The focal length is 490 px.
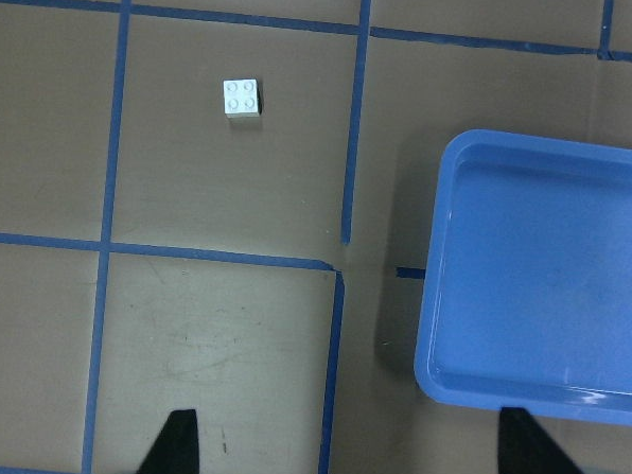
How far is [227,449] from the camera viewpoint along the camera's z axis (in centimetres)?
50.2

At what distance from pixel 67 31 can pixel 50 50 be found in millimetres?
26

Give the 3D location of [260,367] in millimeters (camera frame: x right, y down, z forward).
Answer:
(-57, 133, 501)

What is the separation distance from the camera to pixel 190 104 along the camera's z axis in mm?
495

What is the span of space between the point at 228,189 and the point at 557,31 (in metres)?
0.370

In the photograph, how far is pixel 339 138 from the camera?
1.633 feet

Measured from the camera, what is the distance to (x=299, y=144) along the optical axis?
497 millimetres

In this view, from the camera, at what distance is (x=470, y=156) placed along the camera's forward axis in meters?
0.487

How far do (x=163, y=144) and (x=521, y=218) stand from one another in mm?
369

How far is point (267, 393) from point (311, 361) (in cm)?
5.6

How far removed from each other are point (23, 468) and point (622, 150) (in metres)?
0.673

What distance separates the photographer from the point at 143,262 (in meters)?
0.497

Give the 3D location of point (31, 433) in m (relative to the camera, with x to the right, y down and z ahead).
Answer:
(-0.291, 0.200, 0.498)

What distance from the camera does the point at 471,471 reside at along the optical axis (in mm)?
507

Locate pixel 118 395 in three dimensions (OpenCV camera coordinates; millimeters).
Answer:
(-201, 161, 499)

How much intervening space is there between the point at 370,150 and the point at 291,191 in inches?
3.57

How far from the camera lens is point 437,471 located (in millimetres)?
506

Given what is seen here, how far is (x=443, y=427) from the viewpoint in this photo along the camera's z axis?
1.658ft
